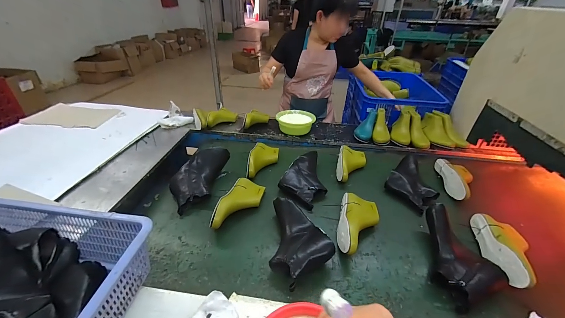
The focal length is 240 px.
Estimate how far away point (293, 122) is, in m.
1.177
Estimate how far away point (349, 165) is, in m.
0.921
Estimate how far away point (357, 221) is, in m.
0.662
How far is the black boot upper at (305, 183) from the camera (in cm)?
89.5
